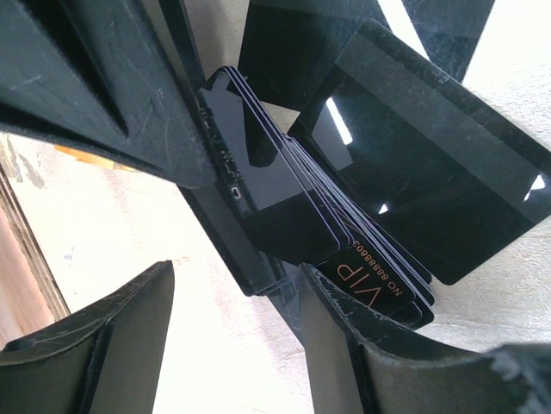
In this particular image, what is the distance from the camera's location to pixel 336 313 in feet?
0.30

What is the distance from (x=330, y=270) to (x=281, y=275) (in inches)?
0.86

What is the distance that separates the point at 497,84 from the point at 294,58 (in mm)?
70

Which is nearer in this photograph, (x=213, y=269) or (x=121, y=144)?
(x=121, y=144)

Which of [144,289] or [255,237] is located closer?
[144,289]

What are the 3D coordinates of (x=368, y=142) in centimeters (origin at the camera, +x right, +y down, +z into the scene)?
(3.4, -2.4, 13.9)

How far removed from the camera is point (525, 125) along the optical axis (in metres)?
0.12

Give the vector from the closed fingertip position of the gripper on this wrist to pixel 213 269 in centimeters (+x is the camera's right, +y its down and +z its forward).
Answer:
(-1.6, 0.7, 4.5)

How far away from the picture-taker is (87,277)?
252 mm

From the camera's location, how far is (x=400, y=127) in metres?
0.13

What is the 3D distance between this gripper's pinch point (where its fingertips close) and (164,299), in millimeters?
31

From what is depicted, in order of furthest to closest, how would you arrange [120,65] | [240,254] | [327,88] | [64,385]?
[240,254] → [327,88] → [120,65] → [64,385]

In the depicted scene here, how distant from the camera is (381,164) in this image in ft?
0.45

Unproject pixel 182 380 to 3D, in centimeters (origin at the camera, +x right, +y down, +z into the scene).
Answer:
(-5.8, 10.9, 22.6)

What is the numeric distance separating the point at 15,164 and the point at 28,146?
28 mm

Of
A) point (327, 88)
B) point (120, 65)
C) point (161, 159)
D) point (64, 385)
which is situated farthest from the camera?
point (327, 88)

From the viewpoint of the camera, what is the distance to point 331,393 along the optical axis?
9.0 centimetres

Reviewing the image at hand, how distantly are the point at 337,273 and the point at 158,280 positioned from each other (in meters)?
0.07

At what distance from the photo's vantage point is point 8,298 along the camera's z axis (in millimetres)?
293

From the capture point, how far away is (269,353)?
0.19 metres

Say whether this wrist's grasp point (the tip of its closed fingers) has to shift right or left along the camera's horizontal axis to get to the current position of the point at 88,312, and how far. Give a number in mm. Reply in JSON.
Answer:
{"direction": "left", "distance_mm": 30}

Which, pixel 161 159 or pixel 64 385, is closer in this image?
pixel 64 385

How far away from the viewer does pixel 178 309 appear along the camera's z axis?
0.697 feet

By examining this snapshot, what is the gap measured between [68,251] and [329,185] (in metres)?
0.20

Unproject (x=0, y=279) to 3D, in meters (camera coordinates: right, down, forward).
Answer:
(-0.229, 0.061, 0.292)

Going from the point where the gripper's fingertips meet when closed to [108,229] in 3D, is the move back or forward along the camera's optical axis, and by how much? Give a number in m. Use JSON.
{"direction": "forward", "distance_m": 0.079}
